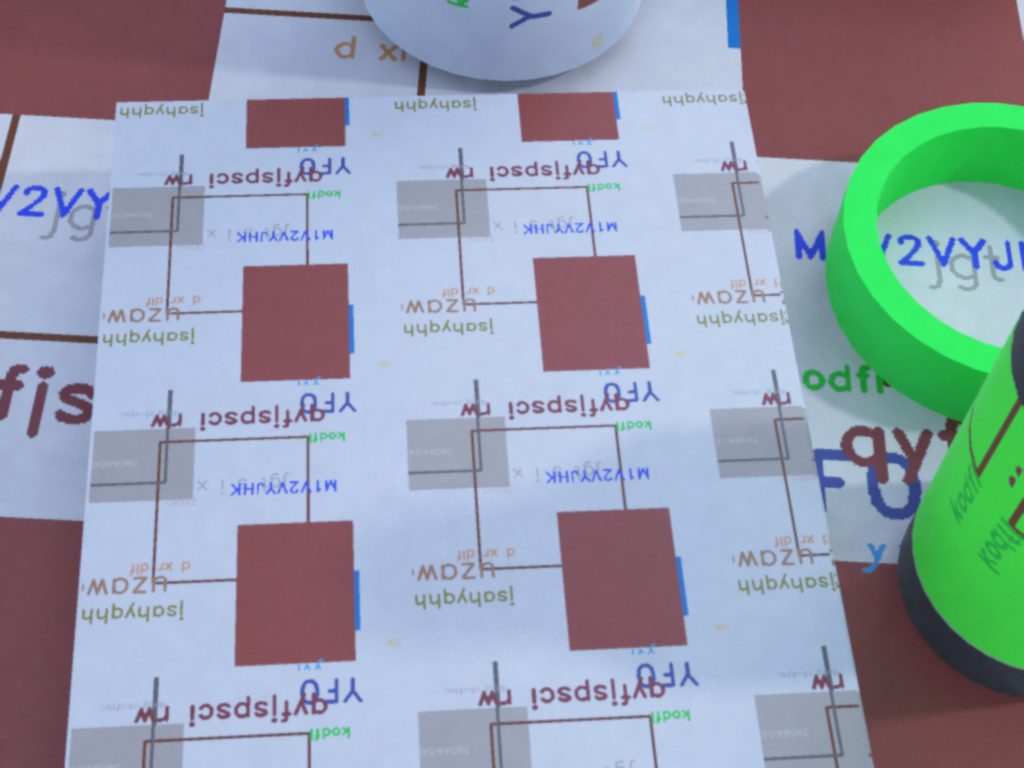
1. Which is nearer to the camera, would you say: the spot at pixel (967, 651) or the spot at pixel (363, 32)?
The spot at pixel (967, 651)
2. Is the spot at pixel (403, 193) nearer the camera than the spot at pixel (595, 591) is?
No
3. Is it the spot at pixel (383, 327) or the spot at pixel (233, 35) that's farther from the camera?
The spot at pixel (233, 35)
